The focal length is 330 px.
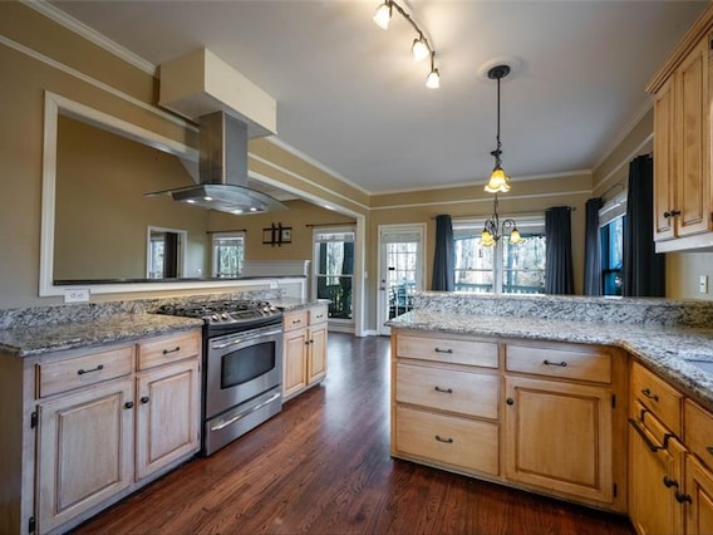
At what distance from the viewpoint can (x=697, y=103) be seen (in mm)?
1462

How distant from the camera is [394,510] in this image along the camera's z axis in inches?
67.7

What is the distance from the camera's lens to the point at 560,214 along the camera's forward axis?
15.7 ft

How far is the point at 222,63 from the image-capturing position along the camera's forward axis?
2376 mm

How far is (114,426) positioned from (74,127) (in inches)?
181

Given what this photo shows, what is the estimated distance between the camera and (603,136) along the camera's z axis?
3588 millimetres

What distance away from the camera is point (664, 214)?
5.71 feet

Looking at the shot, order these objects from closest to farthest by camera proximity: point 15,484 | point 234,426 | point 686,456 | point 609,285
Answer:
point 686,456 < point 15,484 < point 234,426 < point 609,285

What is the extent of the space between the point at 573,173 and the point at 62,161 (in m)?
7.07

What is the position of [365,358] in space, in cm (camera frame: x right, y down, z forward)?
(13, 127, 457)

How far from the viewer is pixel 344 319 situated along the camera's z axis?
255 inches

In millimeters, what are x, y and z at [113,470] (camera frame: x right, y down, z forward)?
(-1238, 1035, 1688)

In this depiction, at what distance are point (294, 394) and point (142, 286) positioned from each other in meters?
1.57

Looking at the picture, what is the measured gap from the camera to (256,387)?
2557 mm

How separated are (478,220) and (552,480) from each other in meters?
4.31

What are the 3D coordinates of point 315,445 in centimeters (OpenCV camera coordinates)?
(-29, 128, 235)

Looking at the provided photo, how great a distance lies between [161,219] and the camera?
5.65 metres

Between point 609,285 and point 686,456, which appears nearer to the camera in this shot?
point 686,456

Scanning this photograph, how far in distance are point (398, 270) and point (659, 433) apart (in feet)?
16.0

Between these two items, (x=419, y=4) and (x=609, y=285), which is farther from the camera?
(x=609, y=285)

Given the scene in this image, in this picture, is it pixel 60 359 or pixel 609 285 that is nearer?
pixel 60 359

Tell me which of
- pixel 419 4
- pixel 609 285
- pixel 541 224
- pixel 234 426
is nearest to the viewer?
pixel 419 4

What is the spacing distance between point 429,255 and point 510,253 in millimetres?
1301
